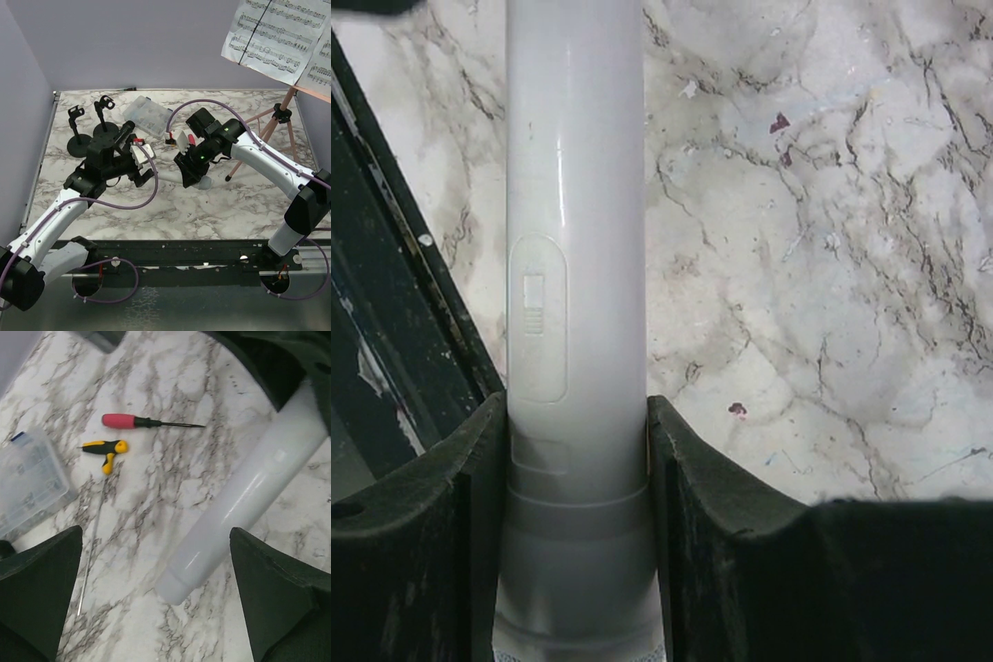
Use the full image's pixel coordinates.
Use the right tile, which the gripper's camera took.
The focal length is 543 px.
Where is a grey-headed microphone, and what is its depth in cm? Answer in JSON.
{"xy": [574, 276], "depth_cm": 11.6}
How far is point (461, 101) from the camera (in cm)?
29.9
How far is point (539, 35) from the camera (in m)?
0.115
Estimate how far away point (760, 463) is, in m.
0.317
